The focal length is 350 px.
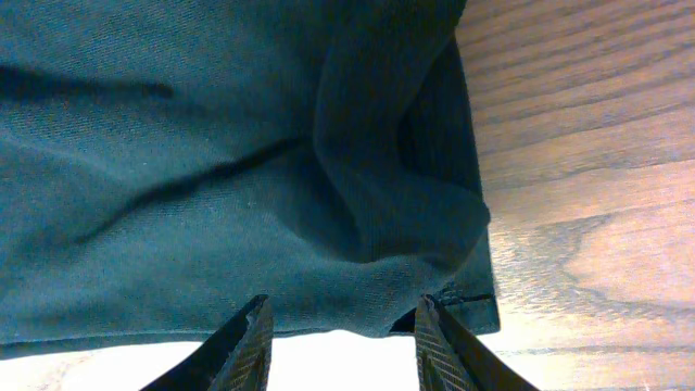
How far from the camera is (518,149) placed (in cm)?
11.9

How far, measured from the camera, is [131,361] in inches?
6.37

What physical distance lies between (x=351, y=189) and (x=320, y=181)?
0.043 feet

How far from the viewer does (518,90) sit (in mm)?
114

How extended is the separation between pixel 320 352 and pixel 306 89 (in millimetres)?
107

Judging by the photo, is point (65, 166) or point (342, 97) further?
point (65, 166)

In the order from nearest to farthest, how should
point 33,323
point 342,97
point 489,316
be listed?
point 342,97, point 489,316, point 33,323

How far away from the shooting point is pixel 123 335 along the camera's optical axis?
0.153 metres

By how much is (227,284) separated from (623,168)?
0.150 m

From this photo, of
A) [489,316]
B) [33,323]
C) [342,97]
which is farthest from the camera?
[33,323]

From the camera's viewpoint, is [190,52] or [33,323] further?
[33,323]

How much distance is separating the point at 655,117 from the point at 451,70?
2.69 inches

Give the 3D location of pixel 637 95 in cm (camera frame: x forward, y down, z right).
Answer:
(11.1, -3.1, 9.3)

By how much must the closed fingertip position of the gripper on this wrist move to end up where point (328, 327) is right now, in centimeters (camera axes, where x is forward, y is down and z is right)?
(4.4, 1.8, -0.6)

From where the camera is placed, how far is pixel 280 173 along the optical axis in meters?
0.122

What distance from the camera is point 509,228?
12.7 cm

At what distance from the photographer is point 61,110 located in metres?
0.122

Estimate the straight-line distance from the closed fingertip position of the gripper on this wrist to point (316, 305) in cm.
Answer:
4.4

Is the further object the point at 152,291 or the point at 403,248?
the point at 152,291

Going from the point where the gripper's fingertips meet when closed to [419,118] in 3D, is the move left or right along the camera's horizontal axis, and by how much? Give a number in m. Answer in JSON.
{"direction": "right", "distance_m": 0.024}

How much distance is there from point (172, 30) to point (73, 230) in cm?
9.0

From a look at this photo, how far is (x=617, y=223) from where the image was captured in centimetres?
12.2

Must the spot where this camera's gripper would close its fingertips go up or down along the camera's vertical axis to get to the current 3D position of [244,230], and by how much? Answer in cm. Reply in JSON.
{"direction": "up", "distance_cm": 2.1}

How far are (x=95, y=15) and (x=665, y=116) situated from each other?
0.615 ft

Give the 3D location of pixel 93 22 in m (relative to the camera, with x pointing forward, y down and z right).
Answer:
(0.115, -0.056, -0.082)

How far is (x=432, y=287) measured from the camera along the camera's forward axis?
11.9cm

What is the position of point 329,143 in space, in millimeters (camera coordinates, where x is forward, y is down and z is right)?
(109, -15, -5)
